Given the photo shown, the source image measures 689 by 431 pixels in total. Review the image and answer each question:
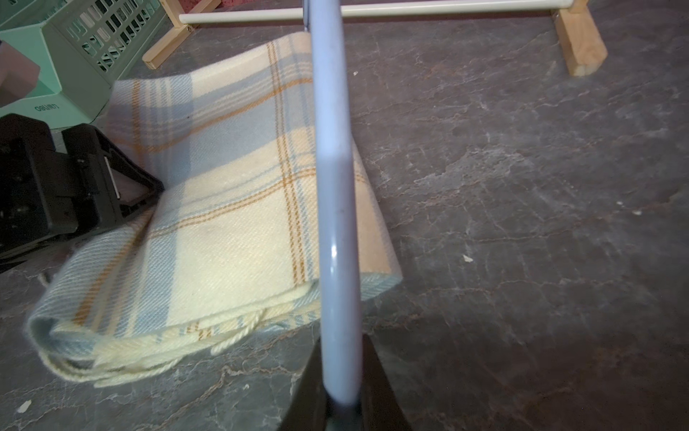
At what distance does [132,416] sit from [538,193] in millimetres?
328

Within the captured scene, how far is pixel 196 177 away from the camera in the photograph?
0.21m

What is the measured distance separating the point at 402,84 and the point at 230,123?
0.646 ft

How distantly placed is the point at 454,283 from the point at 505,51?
0.28m

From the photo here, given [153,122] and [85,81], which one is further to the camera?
[85,81]

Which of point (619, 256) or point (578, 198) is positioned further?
point (578, 198)

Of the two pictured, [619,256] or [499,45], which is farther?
[499,45]

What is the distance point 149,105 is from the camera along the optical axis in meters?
0.25

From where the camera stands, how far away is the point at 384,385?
0.227ft

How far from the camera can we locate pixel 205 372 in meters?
0.16

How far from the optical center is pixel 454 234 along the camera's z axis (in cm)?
18.7

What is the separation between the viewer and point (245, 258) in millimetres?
153

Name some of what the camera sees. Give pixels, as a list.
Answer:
- thin light-blue hanger (332, 149)

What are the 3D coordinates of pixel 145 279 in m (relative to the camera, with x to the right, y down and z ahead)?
(-0.130, 0.043, 0.161)

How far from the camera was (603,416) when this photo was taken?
0.419 ft

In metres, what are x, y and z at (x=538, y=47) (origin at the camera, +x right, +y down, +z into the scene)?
(0.235, -0.181, 0.286)

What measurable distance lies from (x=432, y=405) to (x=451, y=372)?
2.1cm

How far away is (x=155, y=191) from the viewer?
0.682 ft
